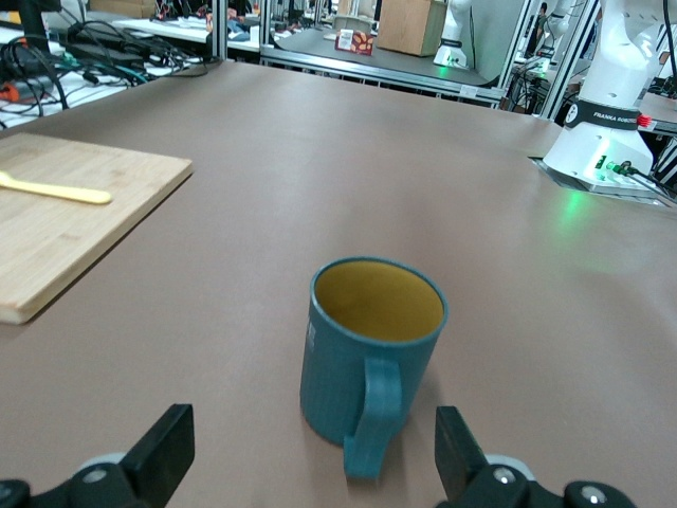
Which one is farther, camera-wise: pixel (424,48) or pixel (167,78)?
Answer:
pixel (424,48)
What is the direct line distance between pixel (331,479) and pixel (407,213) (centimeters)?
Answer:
39.6 cm
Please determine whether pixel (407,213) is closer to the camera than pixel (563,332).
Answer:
nope
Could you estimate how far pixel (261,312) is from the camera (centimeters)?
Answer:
34.9 cm
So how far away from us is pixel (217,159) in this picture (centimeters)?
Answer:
62.8 cm
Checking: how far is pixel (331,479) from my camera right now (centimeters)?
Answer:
23.5 cm
